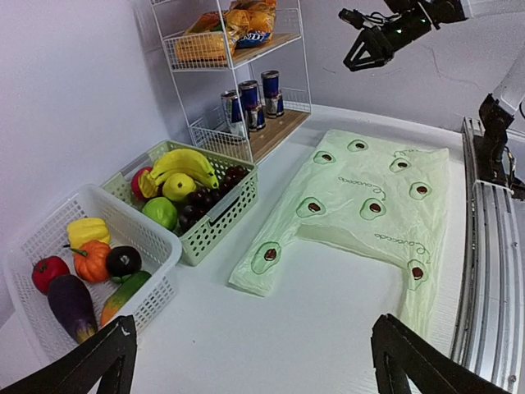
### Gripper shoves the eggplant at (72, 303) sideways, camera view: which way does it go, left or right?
Left.

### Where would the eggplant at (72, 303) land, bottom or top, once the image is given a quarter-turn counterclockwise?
Bottom.

